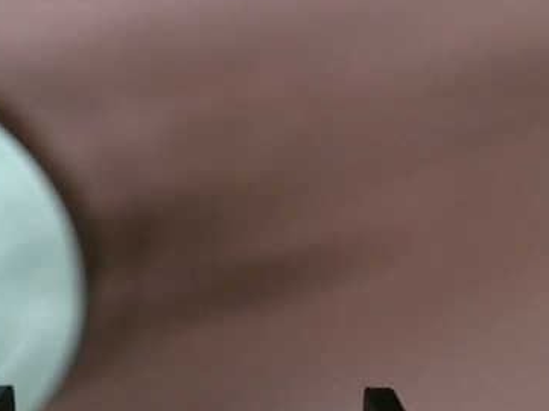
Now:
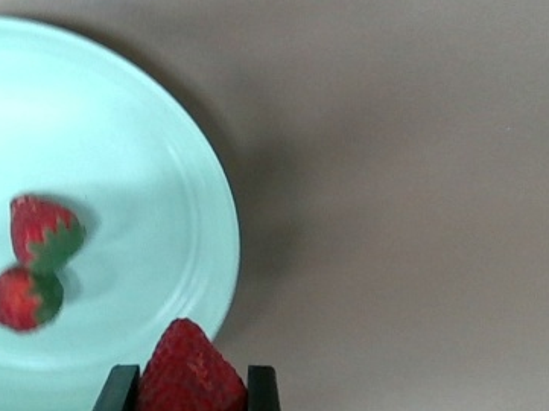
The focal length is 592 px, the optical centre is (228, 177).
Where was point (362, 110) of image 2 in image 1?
[198, 135]
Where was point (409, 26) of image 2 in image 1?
[236, 53]
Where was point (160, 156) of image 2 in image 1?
out of view
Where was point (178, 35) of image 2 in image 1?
[5, 65]
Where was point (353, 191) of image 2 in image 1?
[196, 215]
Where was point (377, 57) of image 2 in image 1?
[208, 83]
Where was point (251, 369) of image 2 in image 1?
on the gripper
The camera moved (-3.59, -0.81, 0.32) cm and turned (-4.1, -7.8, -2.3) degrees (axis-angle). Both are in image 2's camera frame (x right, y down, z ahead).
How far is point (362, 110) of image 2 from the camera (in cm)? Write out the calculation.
Match in image 1: (198, 135)
Lens distortion: small
Corrected for the turn = (198, 135) rotated by (4.1, 7.8, 2.3) degrees = (281, 92)
Parallax in x = 281 - 362 = -81 px
Pixels from centre = 281 - 228 = 53 px
Depth = (focal length * move right - pixels from centre * move ahead) / parallax = (592 * (-3.59) - 53 * 0.32) / (-81) = (-2125.28 - 16.96) / (-81) = -2142.24 / (-81) = 26.4 cm
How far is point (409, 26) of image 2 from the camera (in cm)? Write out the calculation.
Match in image 1: (236, 53)
Lens distortion: small
Corrected for the turn = (236, 53) rotated by (4.1, 7.8, 2.3) degrees = (324, 8)
Parallax in x = 324 - 409 = -85 px
Pixels from centre = 324 - 228 = 96 px
Depth = (focal length * move right - pixels from centre * move ahead) / parallax = (592 * (-3.59) - 96 * 0.32) / (-85) = (-2125.28 - 30.72) / (-85) = -2156 / (-85) = 25.4 cm
